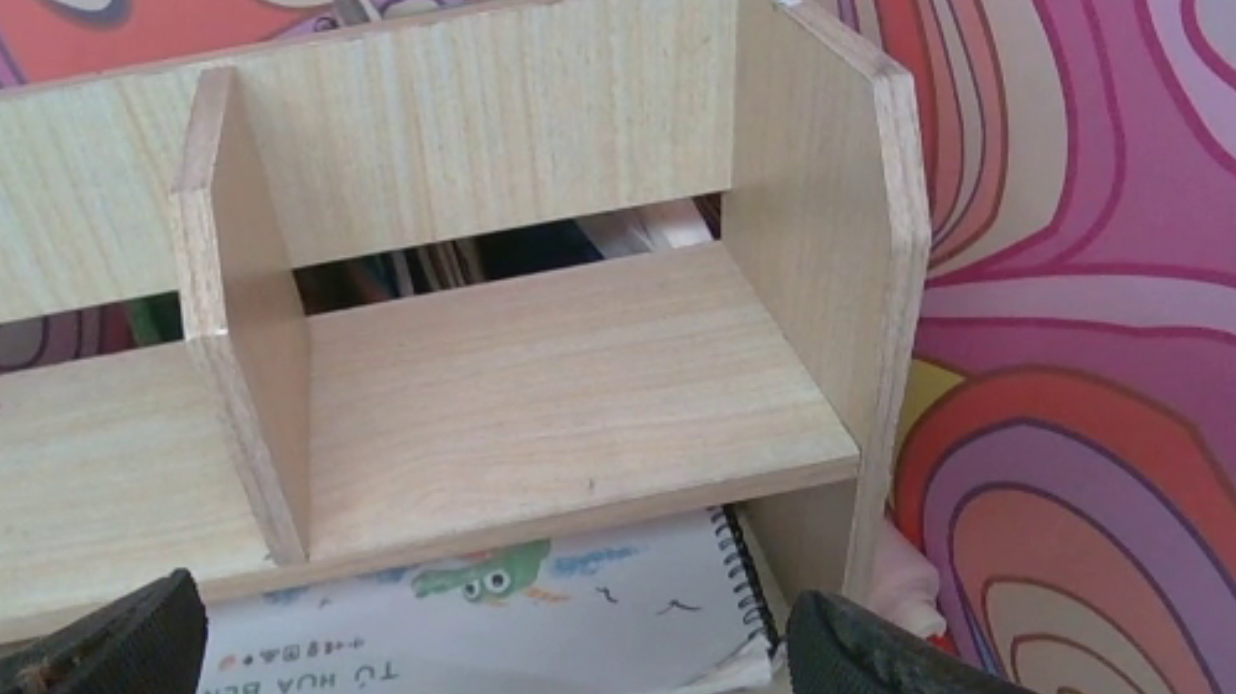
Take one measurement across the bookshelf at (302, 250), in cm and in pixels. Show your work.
Actual span ~ 18.3 cm
Edges: (284, 44), (332, 575)
Span in the image = sqrt((332 - 284)**2 + (575 - 44)**2) = 533 px
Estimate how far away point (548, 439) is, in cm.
33.9
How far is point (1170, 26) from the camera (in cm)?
30.1
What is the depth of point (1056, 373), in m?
0.394
